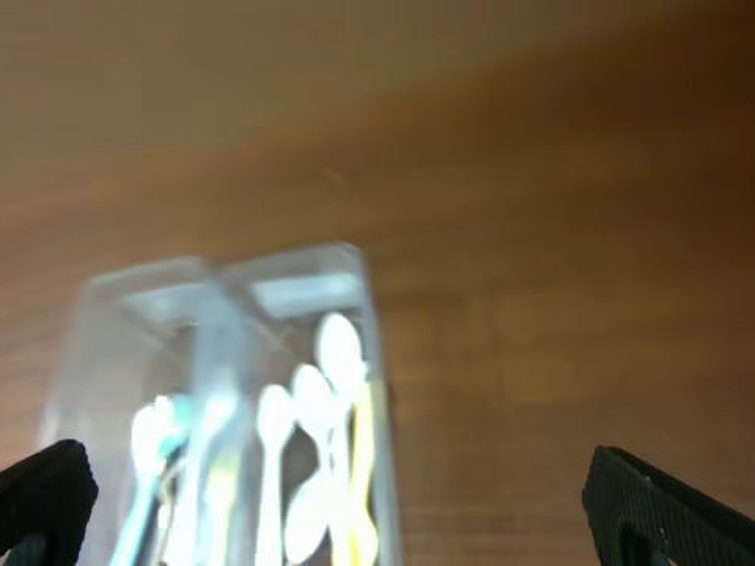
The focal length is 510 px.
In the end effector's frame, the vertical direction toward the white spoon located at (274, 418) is down.
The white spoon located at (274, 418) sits 0.361 m from the gripper's fingertips.
